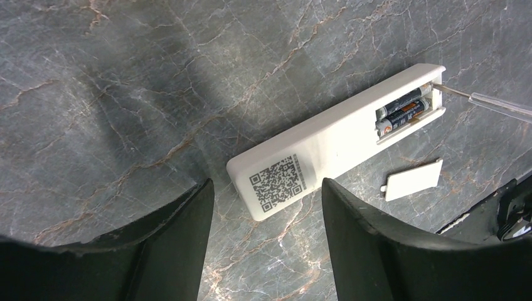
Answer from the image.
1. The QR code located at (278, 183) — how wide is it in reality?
It's about 28 mm across.
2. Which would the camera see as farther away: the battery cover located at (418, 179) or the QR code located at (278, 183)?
The battery cover lies farther out.
